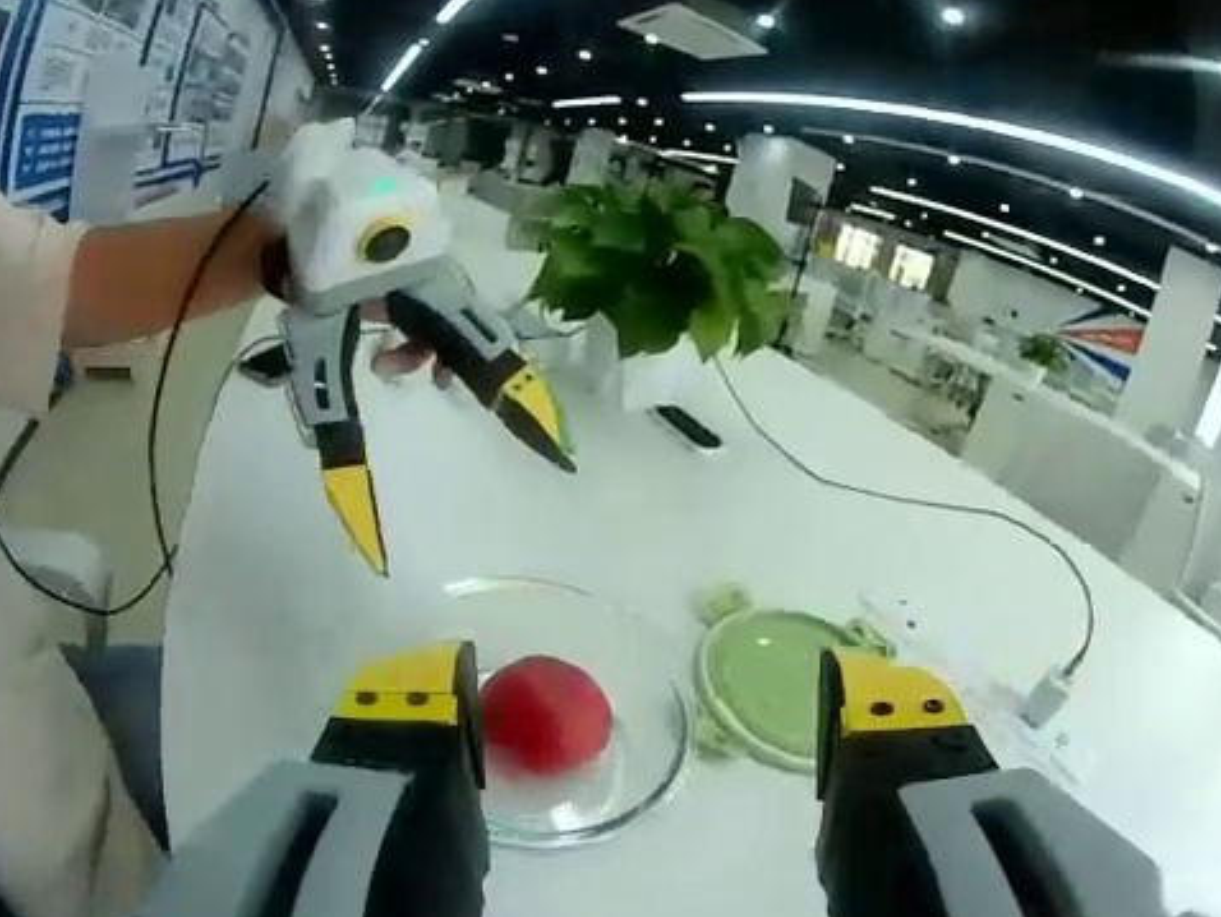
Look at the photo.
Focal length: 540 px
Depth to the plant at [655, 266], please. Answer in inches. 24.3 inches
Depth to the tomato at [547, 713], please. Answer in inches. 9.2 inches
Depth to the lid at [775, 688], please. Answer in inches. 13.9 inches
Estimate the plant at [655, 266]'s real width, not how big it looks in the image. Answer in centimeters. 30.3 centimeters
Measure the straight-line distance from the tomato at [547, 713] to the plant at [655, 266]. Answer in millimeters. 497 millimeters
